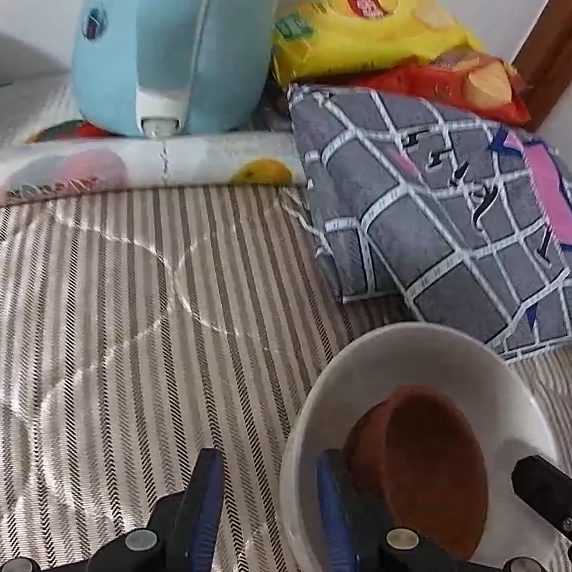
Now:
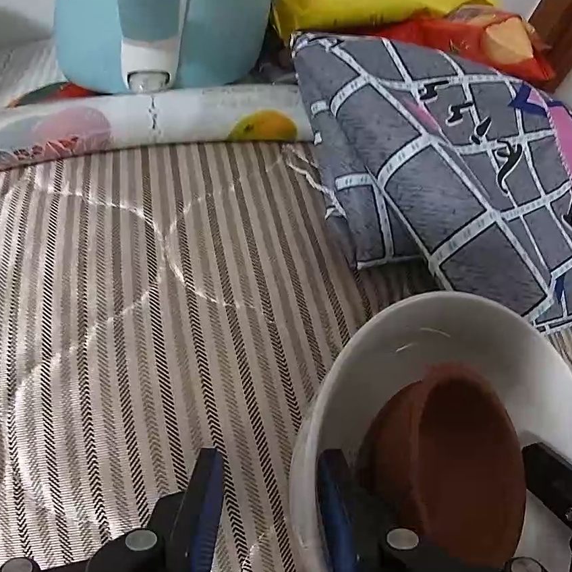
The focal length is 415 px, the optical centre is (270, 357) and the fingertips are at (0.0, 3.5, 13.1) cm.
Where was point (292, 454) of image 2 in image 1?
[282, 462]
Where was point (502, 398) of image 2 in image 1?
[467, 417]
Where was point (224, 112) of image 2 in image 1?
[227, 159]
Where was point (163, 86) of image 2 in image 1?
[173, 131]
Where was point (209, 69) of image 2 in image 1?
[215, 116]
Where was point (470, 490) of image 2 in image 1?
[436, 494]
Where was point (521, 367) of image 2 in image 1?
[486, 390]
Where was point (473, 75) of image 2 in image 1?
[453, 122]
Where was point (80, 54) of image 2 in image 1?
[97, 97]
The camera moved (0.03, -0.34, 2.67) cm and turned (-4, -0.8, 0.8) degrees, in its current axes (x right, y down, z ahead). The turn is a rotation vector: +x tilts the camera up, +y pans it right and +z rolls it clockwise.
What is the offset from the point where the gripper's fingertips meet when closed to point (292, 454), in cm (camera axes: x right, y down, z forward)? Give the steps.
In image 1: (282, 462)
Lens distortion: small
Corrected for the turn = (282, 462) rotated by (4, 0.8, -0.8) degrees = (289, 431)
Parallax in y = 431 − 454 = -23 px
Pixels from centre = 431 − 357 = 74 px
Depth = (focal length × move down − pixels from centre × move ahead) ÷ parallax = (415 × (-0.34) − 74 × 2.67) ÷ (-23) = (-141.1 − 197.58) ÷ (-23) = -338.68 ÷ (-23) = 14.7 cm
Right of the camera = (x − centre x) × depth ÷ focal length = (292 − 270) × 14.7 ÷ 415 = 0.8 cm
Down from the camera = (y − centre y) × depth ÷ focal length = (454 − 357) × 14.7 ÷ 415 = 3.4 cm
Offset = (right, down, depth) − fingertips = (0.8, 3.4, 14.7) − (0.0, 3.5, 13.1) = (0.8, -0.1, 1.6) cm
Between the fingers? no
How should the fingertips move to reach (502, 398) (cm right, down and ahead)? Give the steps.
In image 1: (467, 417)
Lens distortion: too large to triangulate
Depth by eye ≈ 14.5 cm
Right of the camera ≈ 9.2 cm
Down from the camera ≈ 1.6 cm
Offset = (right, down, depth) − fingertips = (9.2, 1.6, 14.5) − (0.0, 3.5, 13.1) = (9.2, -1.9, 1.4) cm
Between the fingers? no
